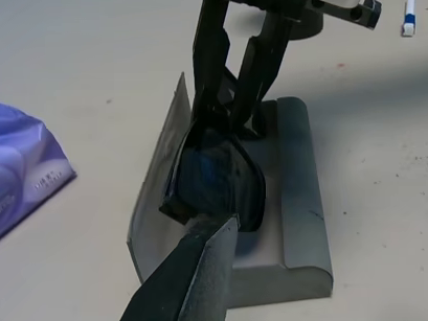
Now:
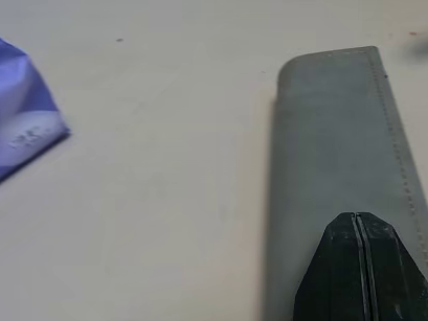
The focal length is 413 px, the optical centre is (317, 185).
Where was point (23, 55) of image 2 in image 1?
[40, 122]
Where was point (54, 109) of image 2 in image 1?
[64, 157]
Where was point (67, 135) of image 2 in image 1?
[74, 176]
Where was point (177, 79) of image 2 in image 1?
[154, 125]
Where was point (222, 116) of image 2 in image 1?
hidden
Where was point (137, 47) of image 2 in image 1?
[123, 104]
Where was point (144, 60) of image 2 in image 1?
[129, 113]
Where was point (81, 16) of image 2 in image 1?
[77, 85]
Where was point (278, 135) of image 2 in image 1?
hidden
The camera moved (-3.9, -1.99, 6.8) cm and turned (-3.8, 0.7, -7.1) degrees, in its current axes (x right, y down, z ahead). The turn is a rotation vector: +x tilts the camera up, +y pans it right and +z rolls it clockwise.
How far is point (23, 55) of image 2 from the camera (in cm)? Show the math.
In image 1: (40, 122)
Lens distortion: too large to triangulate
Estimated depth ≈ 17.4 cm
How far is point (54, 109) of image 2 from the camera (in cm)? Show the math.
In image 1: (64, 157)
Lens distortion: small
Without the rotation = (64, 157) rotated by (3.8, -0.7, 7.1) degrees = (62, 97)
Disparity in y = 97 - 109 = -12 px
Pixels from centre = 97 - 185 = -88 px
Depth = (focal length * move down - pixels from centre * move ahead) / disparity = (413 * (-1.99) - (-88) * 6.8) / (-12) = (-821.87 - (-598.4)) / (-12) = -223.47 / (-12) = 18.6 cm
